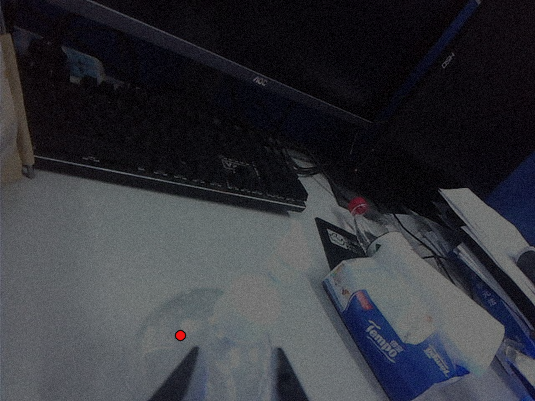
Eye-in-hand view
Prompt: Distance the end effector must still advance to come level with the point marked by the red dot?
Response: 80 mm.

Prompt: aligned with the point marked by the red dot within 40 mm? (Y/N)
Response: N.

